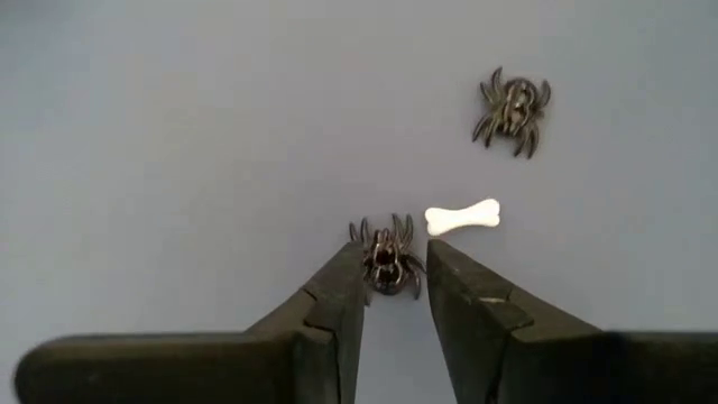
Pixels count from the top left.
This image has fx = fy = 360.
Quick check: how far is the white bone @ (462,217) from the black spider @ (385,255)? Roughly 3.0 cm in a straight line.
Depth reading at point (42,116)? 14.0 cm.
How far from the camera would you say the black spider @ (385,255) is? It's 12.5 cm away.
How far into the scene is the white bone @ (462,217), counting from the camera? Depth: 12.6 cm.
